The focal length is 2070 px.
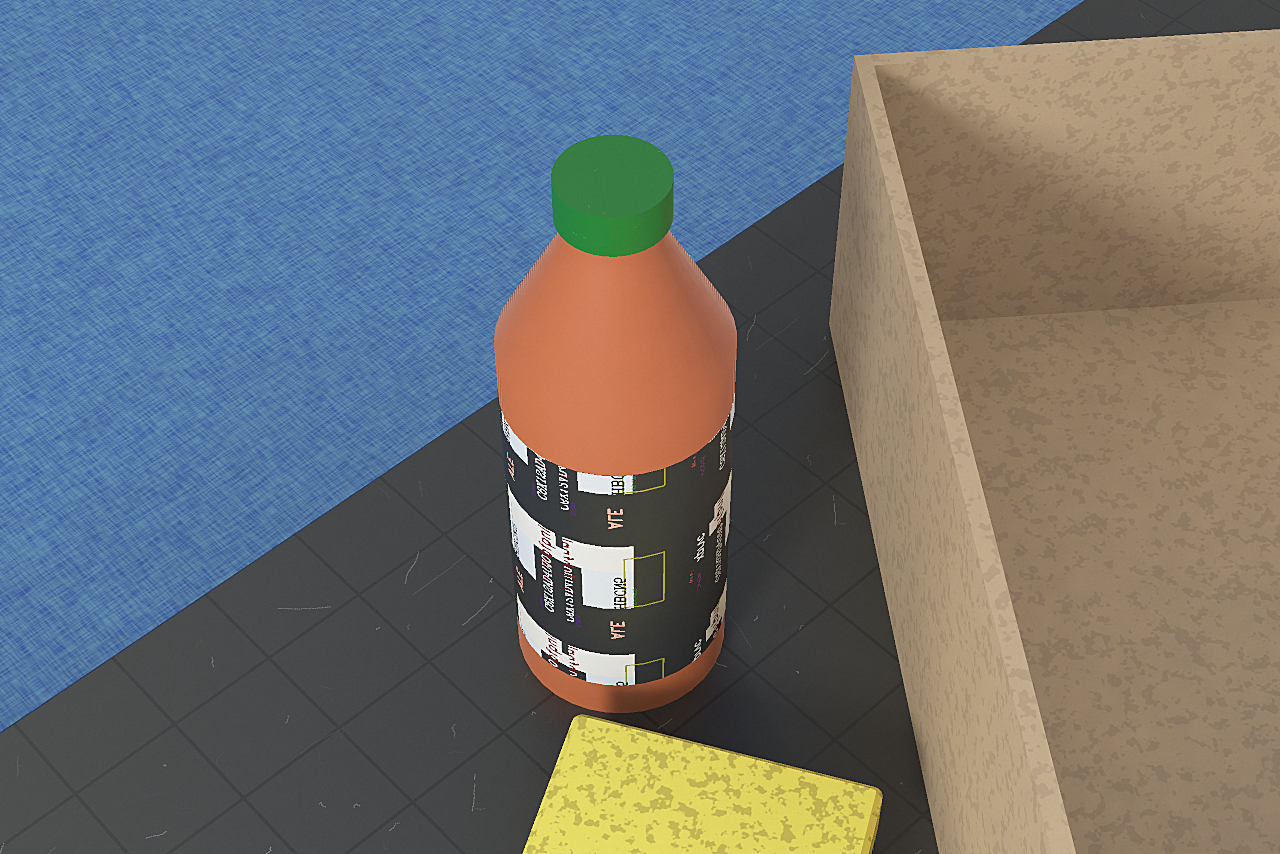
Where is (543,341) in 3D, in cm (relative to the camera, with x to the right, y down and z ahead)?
(-2.4, -2.2, 52.4)

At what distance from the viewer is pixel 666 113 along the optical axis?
1813 millimetres

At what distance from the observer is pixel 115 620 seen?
57.42 inches

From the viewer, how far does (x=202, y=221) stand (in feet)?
5.66

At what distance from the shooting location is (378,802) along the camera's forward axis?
0.60m

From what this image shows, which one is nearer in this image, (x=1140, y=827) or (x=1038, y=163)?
(x=1140, y=827)

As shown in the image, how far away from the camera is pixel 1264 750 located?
2.005 feet

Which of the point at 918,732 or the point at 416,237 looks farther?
the point at 416,237

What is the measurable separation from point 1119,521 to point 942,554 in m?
0.13

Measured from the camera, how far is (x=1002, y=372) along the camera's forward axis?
71.1 centimetres

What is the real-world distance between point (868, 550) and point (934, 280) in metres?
0.10

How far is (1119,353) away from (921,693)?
6.90 inches

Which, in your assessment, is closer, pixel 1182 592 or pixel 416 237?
pixel 1182 592

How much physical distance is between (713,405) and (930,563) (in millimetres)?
84

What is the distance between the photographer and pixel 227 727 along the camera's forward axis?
2.040ft

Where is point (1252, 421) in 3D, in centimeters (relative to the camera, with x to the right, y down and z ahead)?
(20.6, -0.2, 69.6)

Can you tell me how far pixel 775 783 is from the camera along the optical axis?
1.894 ft
